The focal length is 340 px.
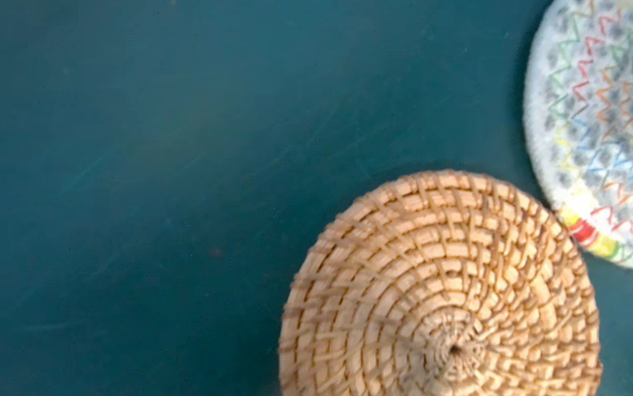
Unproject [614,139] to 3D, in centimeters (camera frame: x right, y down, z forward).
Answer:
(9.6, -1.7, 10.3)

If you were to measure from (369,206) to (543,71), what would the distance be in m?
0.068

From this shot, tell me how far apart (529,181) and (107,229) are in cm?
13.2

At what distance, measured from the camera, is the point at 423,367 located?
0.102 meters

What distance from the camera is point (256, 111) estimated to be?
10.8cm

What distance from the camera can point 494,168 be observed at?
4.26 inches

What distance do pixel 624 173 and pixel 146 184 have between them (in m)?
0.149

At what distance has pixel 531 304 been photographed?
10.2 cm

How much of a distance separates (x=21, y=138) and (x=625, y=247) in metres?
0.185

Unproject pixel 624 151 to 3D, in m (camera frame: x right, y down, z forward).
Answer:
(0.100, -0.014, 0.103)

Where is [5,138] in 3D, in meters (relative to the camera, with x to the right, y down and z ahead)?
(-0.085, -0.015, 0.106)

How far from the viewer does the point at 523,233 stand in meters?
0.103

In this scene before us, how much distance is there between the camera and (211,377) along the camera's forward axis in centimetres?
10.4

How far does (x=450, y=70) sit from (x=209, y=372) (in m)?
0.116

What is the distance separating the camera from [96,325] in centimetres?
10.4

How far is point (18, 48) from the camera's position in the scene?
10.7 centimetres

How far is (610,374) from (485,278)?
61 millimetres

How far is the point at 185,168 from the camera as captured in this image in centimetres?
10.6
